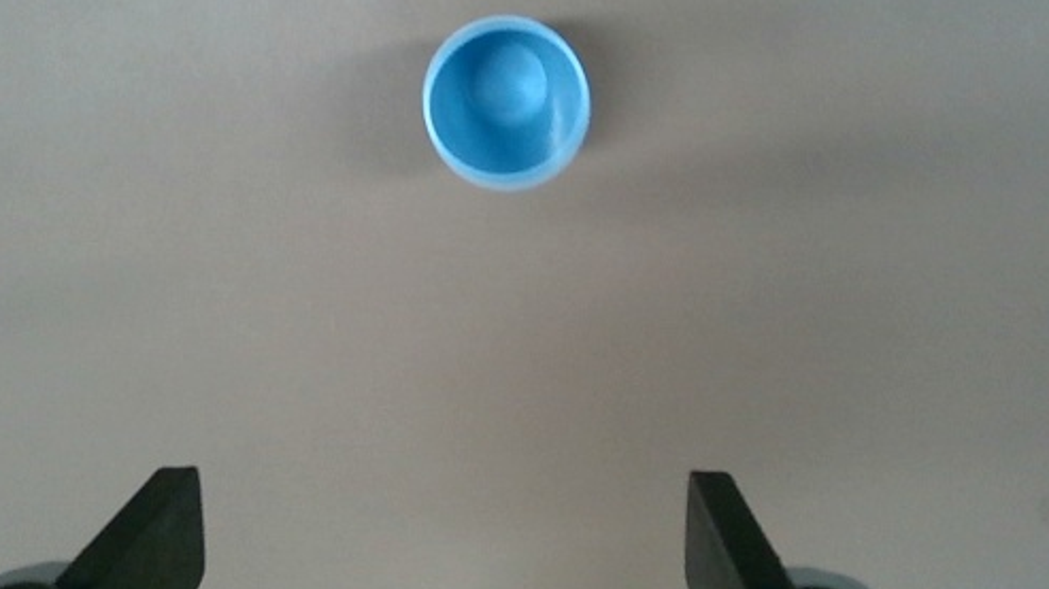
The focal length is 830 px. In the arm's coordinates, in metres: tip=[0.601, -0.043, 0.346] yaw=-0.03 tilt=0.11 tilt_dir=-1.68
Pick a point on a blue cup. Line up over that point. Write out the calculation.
Blue cup: pixel (505, 88)
Spot straight below the gripper: (483, 198)
Gap right in the picture ≈ 0.014 m
Gap up in the picture ≈ 0.066 m
Picture right, in the arm's axes = (cos(yaw), sin(yaw)) = (cos(-0.03), sin(-0.03)) = (1.000, -0.030)
Picture up, in the arm's axes = (-sin(yaw), cos(yaw)) = (0.030, 1.000)
Move = gap right × picture right + gap up × picture up = 0.014 × (1.000, -0.030) + 0.066 × (0.030, 1.000) = (0.016, 0.066) m
Target = tip + move = (0.601, -0.043) + (0.016, 0.066) = (0.617, 0.023) m
Distance to move = √(0.016² + 0.066²) = 0.068 m
Lined up to begin with (within 0.02 m)? 0.068 ≥ 0.02, so no
